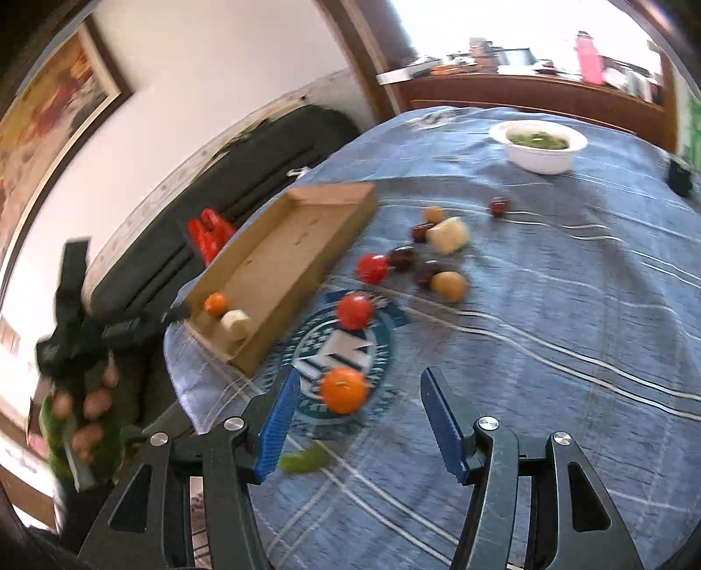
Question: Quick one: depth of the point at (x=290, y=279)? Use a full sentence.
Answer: Looking through the camera, the point at (x=290, y=279) is about 344 mm away.

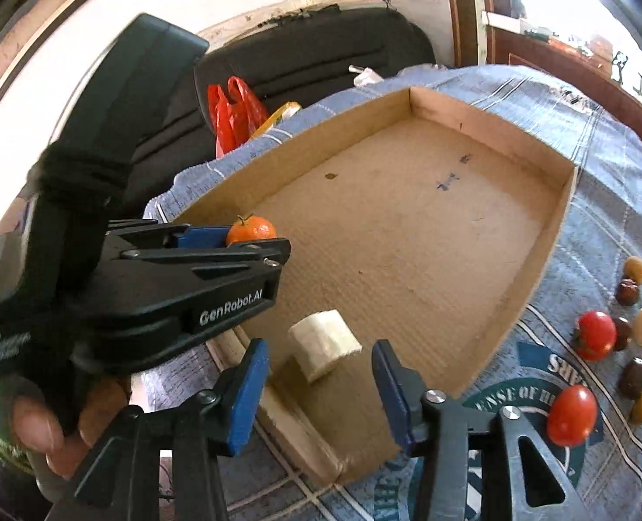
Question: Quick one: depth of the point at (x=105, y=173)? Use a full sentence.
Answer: Looking through the camera, the point at (x=105, y=173) is about 47 mm away.

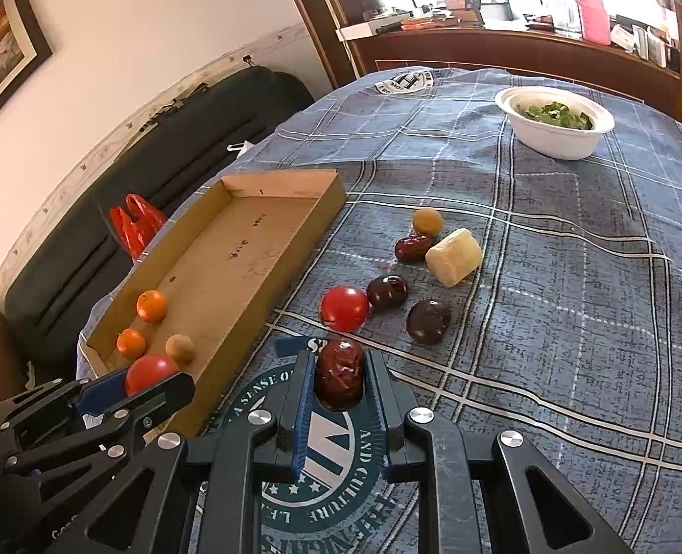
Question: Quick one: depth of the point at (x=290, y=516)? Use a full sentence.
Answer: Looking through the camera, the point at (x=290, y=516) is about 139 mm away.

